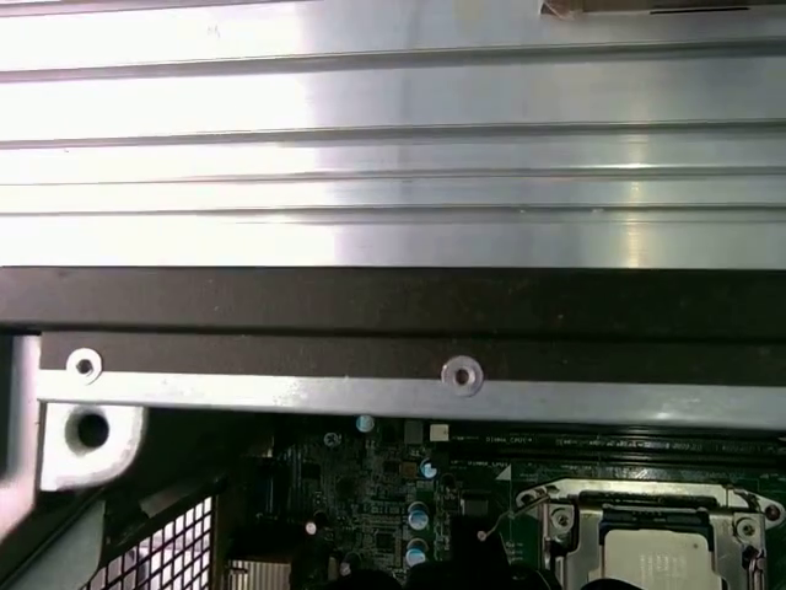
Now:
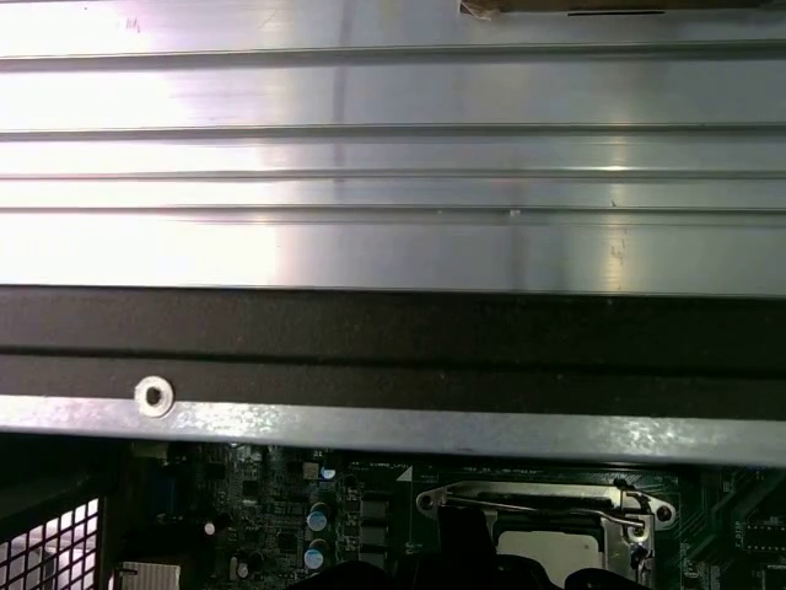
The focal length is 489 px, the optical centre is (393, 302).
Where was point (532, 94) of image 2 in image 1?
[598, 93]
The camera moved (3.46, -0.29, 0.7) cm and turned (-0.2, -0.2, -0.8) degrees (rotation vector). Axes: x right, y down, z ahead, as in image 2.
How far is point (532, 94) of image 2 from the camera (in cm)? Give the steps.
In image 1: (598, 93)
Lens distortion: small
Without the rotation = (598, 93) rotated by (0.2, 0.2, 0.8) degrees = (603, 94)
Disparity in x = 603 - 532 = 71 px
Pixels from centre = 603 - 393 = 210 px
Depth = (focal length · move right - pixels from centre · move ahead) / disparity = (489 · 3.46 - 210 · 0.7) / 71 = (1691.94 - 147) / 71 = 1544.94 / 71 = 21.8 cm
